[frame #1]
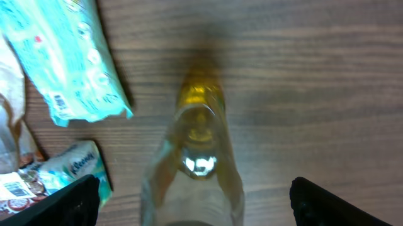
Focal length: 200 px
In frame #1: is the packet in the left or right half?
left
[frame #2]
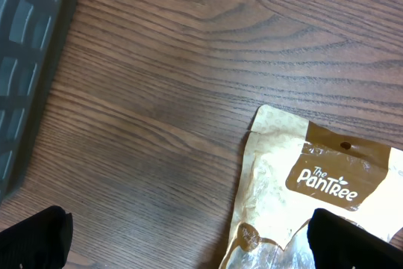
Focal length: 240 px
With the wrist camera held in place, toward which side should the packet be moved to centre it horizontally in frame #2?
left
